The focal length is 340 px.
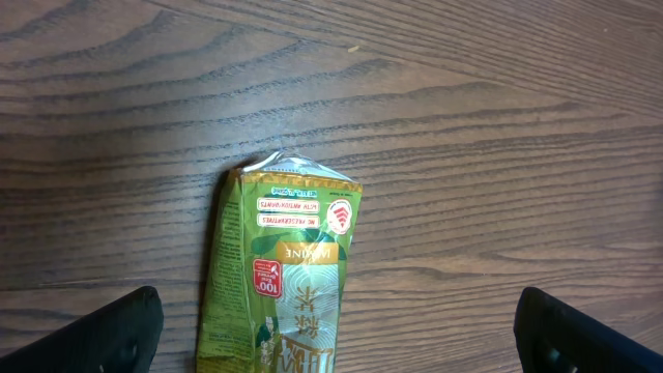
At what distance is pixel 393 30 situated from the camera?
20.1cm

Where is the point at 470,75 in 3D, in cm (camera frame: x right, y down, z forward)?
(9.4, -7.7, 22.8)

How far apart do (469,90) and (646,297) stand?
0.313 m

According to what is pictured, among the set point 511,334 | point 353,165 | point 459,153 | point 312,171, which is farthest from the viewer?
point 459,153

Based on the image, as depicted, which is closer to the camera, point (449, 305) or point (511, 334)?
point (511, 334)

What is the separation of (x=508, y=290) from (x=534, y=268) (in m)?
0.032

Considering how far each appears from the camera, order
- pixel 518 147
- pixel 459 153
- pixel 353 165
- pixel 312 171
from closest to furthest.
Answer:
pixel 312 171, pixel 353 165, pixel 459 153, pixel 518 147

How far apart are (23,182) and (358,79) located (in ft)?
0.531

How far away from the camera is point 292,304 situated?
0.432ft

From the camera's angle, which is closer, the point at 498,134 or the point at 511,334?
the point at 511,334

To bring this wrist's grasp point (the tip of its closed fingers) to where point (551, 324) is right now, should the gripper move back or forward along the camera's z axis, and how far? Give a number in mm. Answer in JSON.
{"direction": "back", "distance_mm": 21}

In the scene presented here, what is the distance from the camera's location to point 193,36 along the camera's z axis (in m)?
0.155

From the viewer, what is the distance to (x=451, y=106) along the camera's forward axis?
0.729 ft

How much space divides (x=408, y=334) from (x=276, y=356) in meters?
0.109

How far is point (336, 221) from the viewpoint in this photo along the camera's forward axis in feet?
0.451

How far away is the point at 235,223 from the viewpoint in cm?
13.2

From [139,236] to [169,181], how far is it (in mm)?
28

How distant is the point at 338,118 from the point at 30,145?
0.449 feet

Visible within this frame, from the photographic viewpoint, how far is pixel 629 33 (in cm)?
30.7

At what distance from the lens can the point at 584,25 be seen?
0.915 ft

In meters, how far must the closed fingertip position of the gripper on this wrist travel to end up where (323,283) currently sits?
0.039

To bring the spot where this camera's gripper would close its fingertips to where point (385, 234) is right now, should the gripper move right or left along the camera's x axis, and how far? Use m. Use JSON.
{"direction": "right", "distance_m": 0.033}

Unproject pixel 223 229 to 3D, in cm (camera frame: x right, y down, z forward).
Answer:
(-4.5, 1.7, 13.6)

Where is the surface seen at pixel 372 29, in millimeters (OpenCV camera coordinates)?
(23, -92, 195)

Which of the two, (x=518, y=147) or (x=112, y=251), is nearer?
(x=112, y=251)

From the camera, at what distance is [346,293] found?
0.640 ft

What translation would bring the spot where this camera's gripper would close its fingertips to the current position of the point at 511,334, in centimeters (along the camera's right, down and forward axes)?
(4.9, 0.6, -0.5)
